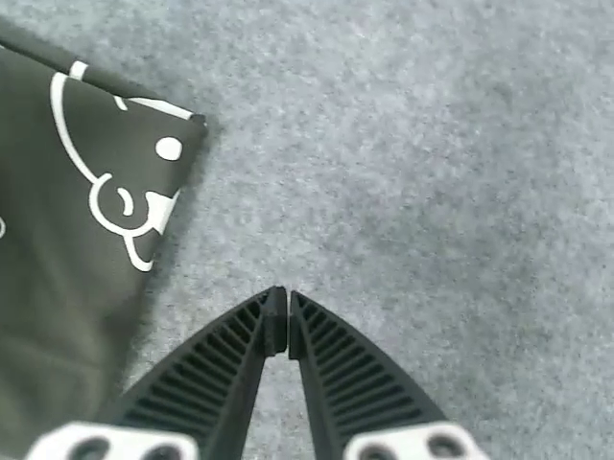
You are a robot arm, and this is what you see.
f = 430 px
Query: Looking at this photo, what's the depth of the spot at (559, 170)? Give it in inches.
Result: The depth is 8.8 in.
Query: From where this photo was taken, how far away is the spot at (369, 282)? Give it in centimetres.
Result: 21.2 cm from the camera.
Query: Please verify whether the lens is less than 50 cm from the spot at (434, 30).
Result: Yes.
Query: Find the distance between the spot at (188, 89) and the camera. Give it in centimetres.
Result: The depth is 20.0 cm.
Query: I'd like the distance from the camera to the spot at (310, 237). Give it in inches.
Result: The depth is 8.2 in.
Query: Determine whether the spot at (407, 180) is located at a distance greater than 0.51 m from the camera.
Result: No.
